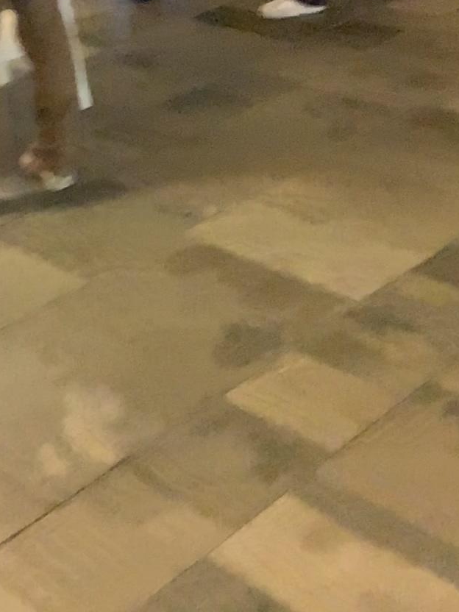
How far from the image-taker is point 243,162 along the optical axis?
3384 millimetres

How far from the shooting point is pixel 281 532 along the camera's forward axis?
2058 millimetres

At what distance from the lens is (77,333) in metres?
2.67

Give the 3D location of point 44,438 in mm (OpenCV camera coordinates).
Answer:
(-365, 259, 2360)

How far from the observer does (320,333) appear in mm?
2570

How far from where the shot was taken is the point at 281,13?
173 inches

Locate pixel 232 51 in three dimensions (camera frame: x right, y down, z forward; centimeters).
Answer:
(1, -92, 421)

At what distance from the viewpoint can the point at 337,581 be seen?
1940mm

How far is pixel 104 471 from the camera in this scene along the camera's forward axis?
2.25 meters

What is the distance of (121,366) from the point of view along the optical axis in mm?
2541

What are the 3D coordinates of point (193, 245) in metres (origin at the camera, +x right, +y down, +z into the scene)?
(-0.09, -0.15, 2.98)

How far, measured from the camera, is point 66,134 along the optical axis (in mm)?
3519
